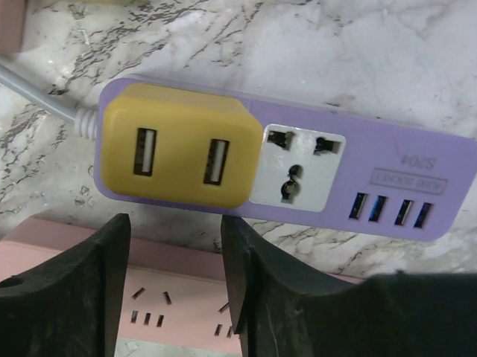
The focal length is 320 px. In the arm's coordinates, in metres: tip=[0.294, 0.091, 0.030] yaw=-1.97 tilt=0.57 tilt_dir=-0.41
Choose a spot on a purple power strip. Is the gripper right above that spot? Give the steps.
Purple power strip: pixel (405, 163)
Spot straight below the gripper: (177, 206)
Error right in the picture ≈ 0.096 m
Error up in the picture ≈ 0.029 m
Picture right, in the arm's axes = (cos(yaw), sin(yaw)) = (cos(-1.97), sin(-1.97)) = (-0.389, -0.921)
Picture up, in the arm's axes = (-sin(yaw), cos(yaw)) = (0.921, -0.389)
Move = error right * picture right + error up * picture up = 0.096 * (-0.389, -0.921) + 0.029 * (0.921, -0.389) = (-0.011, -0.100) m
New position = tip + move = (0.294, 0.091) + (-0.011, -0.100) = (0.283, -0.009) m
Distance to move = sqrt((-0.011)^2 + (-0.100)^2) = 0.101 m
Lined up (within 0.02 m)? 0.101 >= 0.02, so no
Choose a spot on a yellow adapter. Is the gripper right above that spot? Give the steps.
Yellow adapter: pixel (181, 135)
Spot straight below the gripper: (177, 206)
Error right in the picture ≈ 0.004 m
Error up in the picture ≈ 0.047 m
Picture right, in the arm's axes = (cos(yaw), sin(yaw)) = (cos(-1.97), sin(-1.97)) = (-0.389, -0.921)
Picture up, in the arm's axes = (-sin(yaw), cos(yaw)) = (0.921, -0.389)
Move = error right * picture right + error up * picture up = 0.004 * (-0.389, -0.921) + 0.047 * (0.921, -0.389) = (0.042, -0.022) m
New position = tip + move = (0.294, 0.091) + (0.042, -0.022) = (0.336, 0.069) m
Distance to move = sqrt(0.042^2 + (-0.022)^2) = 0.047 m
Lined up (within 0.02 m)? 0.047 >= 0.02, so no
